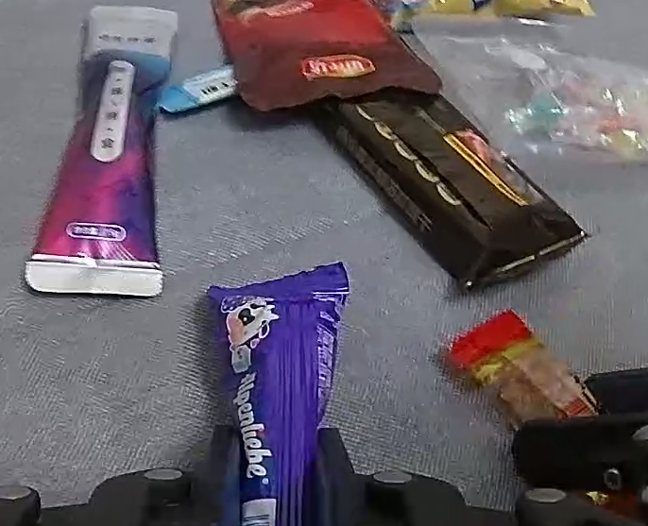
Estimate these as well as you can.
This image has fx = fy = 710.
> How far away does point 277,264 sit from the point where this was shot (centimetres)? Format: JSON
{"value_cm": 20.9}
> Which has the lower depth value, point 79,98 or point 609,312? Format: JSON
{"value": "point 609,312"}
> Between point 597,277 and point 471,422, which is at greater depth? Format: JSON
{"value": "point 597,277"}
> Measure how far point 28,412 and point 471,422 are from each other. I need it in centimetres. Format: JSON
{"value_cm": 11.7}
> Which is farther from the spot the photo was taken from, point 28,412 or point 429,523? Format: JSON
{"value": "point 28,412"}
> Could you tell me how far apart point 609,312 and point 277,264 really are (centimetres)? Format: JSON
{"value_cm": 10.8}
> Find the distance between point 597,277 and point 79,98. I need it in centimetres. Format: JSON
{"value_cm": 19.9}
